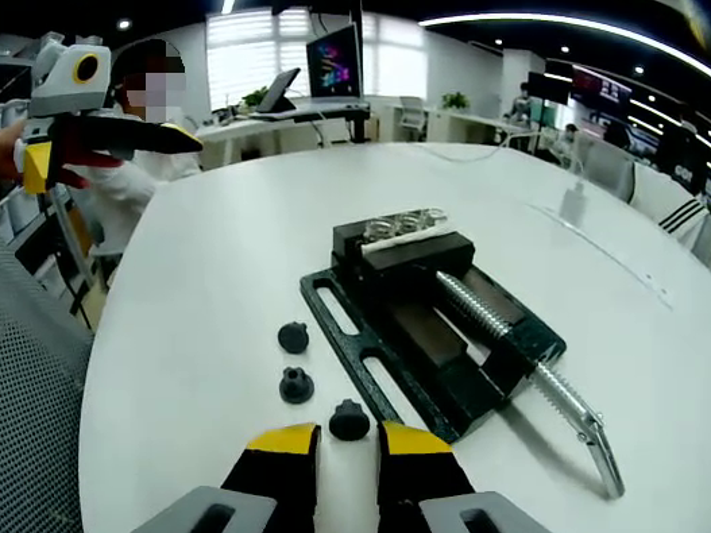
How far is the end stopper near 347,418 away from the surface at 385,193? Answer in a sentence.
The straight-line distance between the end stopper near 347,418 and the surface at 385,193 is 0.328 m.
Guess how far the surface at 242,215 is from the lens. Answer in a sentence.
The surface at 242,215 is at a depth of 0.329 m.
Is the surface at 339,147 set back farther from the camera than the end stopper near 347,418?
yes
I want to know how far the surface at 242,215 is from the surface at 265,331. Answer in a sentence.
The 3D distance between the surface at 242,215 and the surface at 265,331 comes to 0.205 m.
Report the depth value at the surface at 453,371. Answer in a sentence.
The surface at 453,371 is at a depth of 0.121 m.
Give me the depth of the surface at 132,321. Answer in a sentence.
From the viewpoint of this photo, the surface at 132,321 is 0.172 m away.
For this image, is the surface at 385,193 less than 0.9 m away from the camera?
yes
